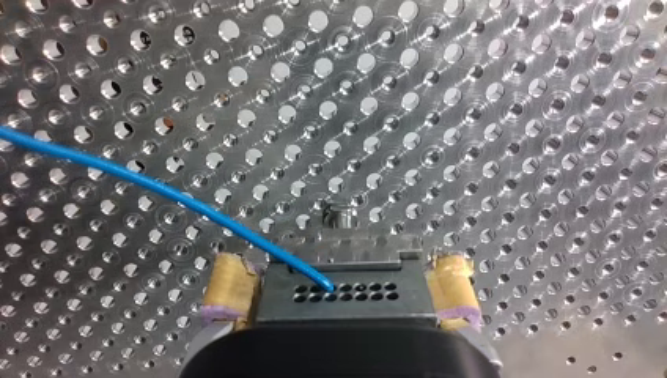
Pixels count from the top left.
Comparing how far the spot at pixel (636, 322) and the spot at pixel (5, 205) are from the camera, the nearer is the spot at pixel (5, 205).
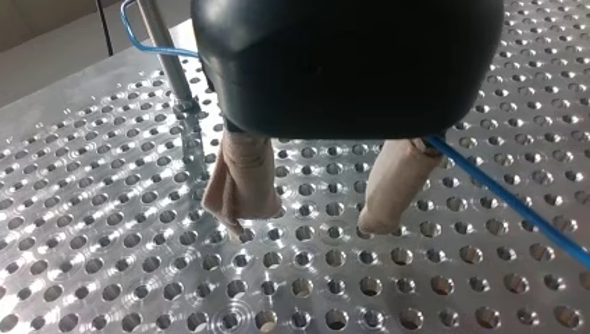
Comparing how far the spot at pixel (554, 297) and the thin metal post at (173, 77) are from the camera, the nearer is the spot at pixel (554, 297).
